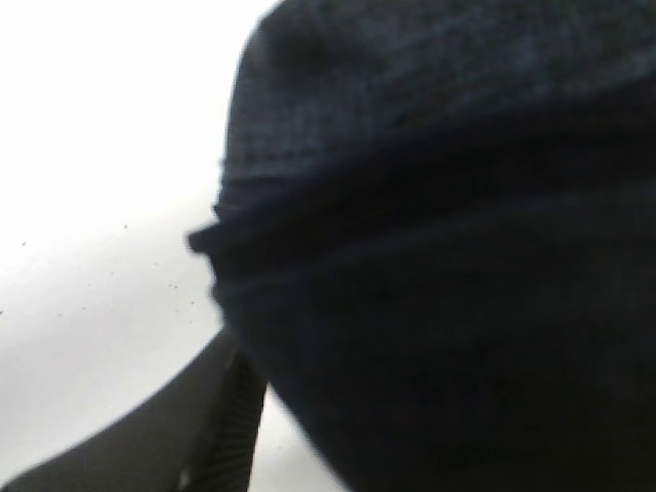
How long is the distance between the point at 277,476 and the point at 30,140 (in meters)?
0.16

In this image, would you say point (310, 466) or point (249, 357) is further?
point (310, 466)

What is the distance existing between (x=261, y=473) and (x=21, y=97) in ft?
0.59

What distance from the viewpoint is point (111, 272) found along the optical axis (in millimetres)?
187

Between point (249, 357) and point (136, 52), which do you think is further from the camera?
point (136, 52)

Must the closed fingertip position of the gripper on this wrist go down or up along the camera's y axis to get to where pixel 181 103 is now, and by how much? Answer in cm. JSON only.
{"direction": "up", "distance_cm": 7.7}

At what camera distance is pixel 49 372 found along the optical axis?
0.18m

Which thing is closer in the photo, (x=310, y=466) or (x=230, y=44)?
(x=310, y=466)

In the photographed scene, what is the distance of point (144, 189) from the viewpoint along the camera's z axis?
19.7cm

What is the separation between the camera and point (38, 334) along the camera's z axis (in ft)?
0.59

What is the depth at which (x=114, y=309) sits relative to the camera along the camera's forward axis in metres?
0.18

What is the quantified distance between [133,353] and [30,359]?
0.04m

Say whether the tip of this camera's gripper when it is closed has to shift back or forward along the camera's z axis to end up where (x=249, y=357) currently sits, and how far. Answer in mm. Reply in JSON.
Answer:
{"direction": "back", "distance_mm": 26}

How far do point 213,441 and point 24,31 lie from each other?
0.23 metres

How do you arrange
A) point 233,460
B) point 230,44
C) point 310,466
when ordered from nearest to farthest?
point 233,460 → point 310,466 → point 230,44

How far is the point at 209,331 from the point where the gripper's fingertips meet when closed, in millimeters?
71

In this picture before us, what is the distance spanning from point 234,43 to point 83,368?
141 mm

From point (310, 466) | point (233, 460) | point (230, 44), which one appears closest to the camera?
point (233, 460)

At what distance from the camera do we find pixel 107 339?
0.587 feet

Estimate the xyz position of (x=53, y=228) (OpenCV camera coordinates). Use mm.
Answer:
(-106, 0, 194)

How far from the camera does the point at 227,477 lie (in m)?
0.08

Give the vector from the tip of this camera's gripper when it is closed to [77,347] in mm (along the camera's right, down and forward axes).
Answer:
(-88, 17, 57)

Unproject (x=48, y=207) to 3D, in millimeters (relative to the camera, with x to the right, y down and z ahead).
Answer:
(-109, -8, 197)

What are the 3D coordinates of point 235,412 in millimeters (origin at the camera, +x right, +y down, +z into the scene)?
(-16, 31, 84)

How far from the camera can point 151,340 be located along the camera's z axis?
0.583 ft

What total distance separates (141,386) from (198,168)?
83 millimetres

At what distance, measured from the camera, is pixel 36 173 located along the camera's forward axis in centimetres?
20.2
